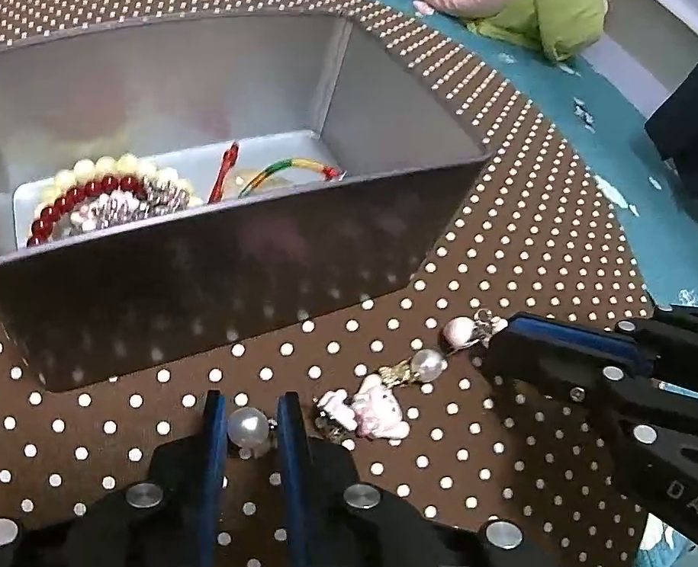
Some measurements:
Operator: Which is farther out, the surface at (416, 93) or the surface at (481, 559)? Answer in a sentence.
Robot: Between the surface at (416, 93) and the surface at (481, 559), the object deeper in the scene is the surface at (416, 93).
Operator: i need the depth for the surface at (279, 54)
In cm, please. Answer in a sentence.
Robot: The distance between the camera and the surface at (279, 54) comes out to 17.1 cm.
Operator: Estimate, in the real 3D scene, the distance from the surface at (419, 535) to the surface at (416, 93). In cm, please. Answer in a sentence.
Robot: Measured in 3D, the distance from the surface at (419, 535) to the surface at (416, 93) is 13.7 cm.
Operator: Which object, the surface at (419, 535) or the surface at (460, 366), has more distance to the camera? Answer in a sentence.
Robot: Of the surface at (419, 535) and the surface at (460, 366), the more distant from the viewpoint is the surface at (460, 366).
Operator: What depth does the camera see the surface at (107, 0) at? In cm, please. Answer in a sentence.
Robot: The camera sees the surface at (107, 0) at a depth of 26.1 cm.
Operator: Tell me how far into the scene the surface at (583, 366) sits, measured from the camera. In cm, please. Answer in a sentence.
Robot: In this image, the depth of the surface at (583, 366) is roughly 13.8 cm.
